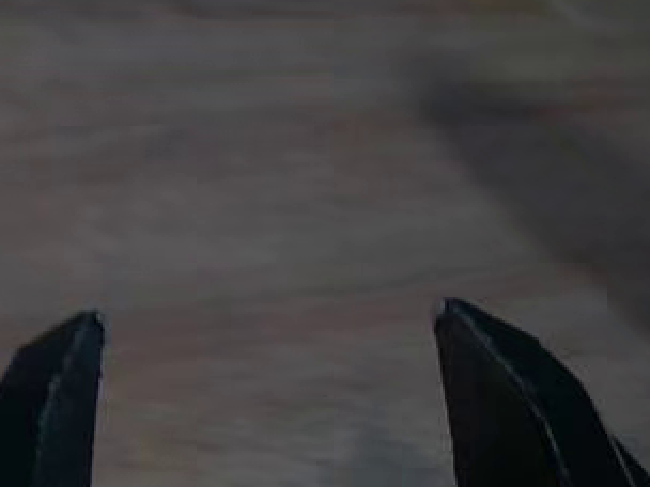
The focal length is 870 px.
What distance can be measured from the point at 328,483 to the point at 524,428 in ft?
0.41

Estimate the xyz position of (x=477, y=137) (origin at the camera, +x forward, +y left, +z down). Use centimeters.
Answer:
(34.5, -5.8, -4.1)

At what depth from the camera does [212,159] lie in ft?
0.95

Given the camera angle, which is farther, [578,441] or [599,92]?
[599,92]

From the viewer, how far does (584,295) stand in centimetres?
28.5

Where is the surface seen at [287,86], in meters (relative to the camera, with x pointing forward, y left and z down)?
(0.337, 0.015, -0.061)

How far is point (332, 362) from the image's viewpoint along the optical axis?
232mm

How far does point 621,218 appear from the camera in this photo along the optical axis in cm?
32.6

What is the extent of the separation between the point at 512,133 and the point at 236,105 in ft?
0.36

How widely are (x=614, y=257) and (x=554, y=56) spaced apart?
145 mm

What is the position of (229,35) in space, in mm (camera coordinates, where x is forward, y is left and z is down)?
(355, 39, -86)

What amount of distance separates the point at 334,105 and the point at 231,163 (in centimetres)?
6.2

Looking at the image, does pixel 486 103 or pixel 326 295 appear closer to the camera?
pixel 326 295

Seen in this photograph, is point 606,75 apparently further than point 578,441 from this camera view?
Yes

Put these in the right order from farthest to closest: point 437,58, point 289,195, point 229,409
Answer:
point 437,58 > point 289,195 > point 229,409

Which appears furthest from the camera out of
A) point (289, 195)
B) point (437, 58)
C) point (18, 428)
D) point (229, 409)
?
point (437, 58)

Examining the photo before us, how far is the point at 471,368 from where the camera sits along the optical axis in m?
0.10

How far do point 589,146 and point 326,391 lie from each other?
18.8 centimetres

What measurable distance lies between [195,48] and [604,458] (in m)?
0.29

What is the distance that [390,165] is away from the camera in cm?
31.4

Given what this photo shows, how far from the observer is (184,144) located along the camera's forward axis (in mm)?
292

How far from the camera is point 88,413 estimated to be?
10.0 cm

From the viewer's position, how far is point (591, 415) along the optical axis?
3.36 inches
